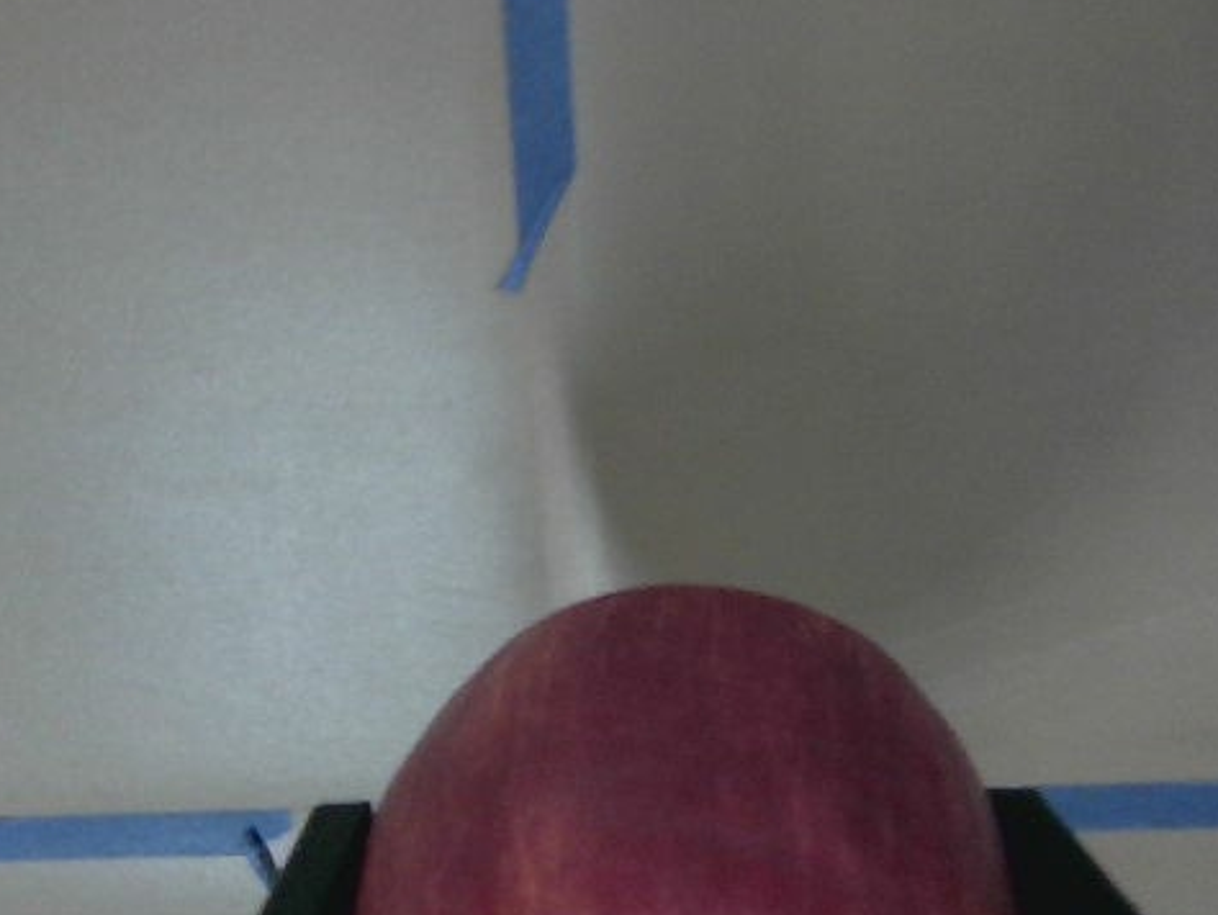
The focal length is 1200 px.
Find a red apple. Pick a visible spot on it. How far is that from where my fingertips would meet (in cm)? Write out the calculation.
Where the fingertips would meet: at (668, 841), depth ≈ 16.0 cm
Red apple: at (692, 810), depth ≈ 11.4 cm
Forward = object depth - fingertip depth = 11.4 - 16.0 = -4.6 cm
Right of the fingertips ≈ -0.1 cm
Down from the fingertips ≈ -2.0 cm
Distance = sqrt(forward^2 + right^2 + down^2) = sqrt((-4.6)^2 + (-0.1)^2 + (-2.0)^2) = 5.0 cm
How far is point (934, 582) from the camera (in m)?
0.20
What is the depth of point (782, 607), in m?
0.14
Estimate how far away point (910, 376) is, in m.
0.19
